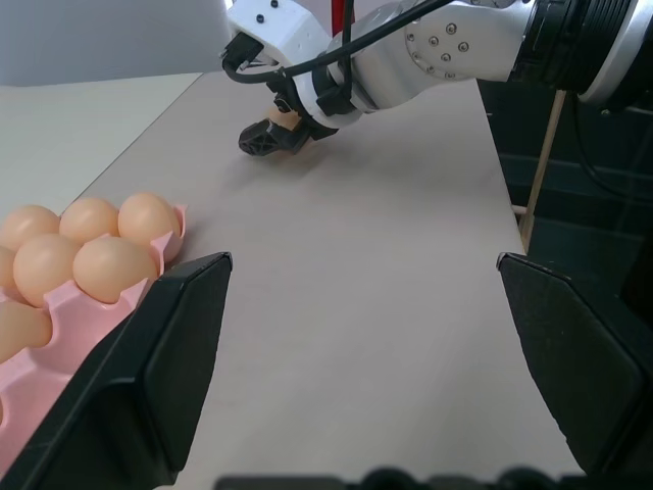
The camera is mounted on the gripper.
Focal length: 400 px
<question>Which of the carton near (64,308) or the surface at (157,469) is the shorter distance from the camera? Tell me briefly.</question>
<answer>It looks like the surface at (157,469) is nearer.</answer>
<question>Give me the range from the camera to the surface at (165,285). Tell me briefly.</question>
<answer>Roughly 76 mm.</answer>
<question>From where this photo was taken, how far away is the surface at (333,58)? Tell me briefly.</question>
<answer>Somewhere near 251 mm.</answer>
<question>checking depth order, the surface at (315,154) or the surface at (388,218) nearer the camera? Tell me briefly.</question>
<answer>It's the surface at (388,218).</answer>
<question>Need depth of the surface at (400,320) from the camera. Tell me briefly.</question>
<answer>Maybe 224 mm.</answer>
